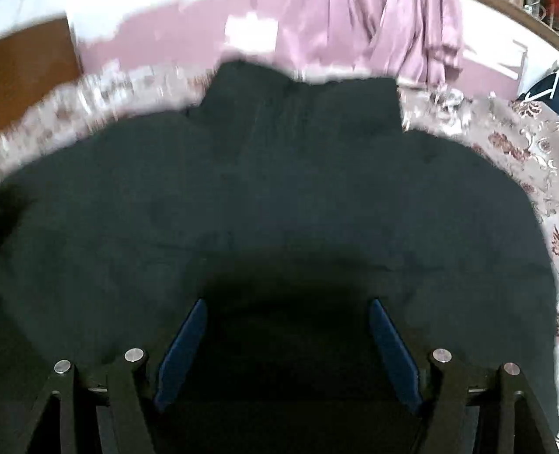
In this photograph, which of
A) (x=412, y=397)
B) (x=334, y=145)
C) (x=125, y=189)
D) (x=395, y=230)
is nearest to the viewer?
(x=412, y=397)

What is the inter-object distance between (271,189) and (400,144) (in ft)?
0.410

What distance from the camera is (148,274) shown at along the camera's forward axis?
0.146 m

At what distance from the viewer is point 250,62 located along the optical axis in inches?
11.76

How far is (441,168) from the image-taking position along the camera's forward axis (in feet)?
0.639

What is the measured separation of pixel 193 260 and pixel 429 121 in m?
0.627

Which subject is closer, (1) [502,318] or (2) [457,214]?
(1) [502,318]

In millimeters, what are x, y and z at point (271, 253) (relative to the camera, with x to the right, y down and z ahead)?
(-5, 16, 159)

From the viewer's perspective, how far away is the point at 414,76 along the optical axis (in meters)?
0.748

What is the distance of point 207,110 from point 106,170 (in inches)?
5.23

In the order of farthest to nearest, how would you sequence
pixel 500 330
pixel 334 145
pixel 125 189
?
pixel 334 145, pixel 125 189, pixel 500 330

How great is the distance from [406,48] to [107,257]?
3.277 feet

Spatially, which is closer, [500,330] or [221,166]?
[500,330]

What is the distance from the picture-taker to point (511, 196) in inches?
6.59

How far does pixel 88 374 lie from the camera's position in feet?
0.200

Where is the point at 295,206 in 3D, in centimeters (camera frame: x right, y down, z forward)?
(1.1, -1.4, 18.7)

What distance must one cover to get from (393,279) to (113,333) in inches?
6.26

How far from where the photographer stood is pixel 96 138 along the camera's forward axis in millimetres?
254

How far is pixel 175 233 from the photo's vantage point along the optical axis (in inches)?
6.65

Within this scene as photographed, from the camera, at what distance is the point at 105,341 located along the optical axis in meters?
0.113

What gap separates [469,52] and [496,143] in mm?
465

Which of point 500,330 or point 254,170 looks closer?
point 500,330

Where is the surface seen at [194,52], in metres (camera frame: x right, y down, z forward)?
(-0.354, -0.724, 0.908)
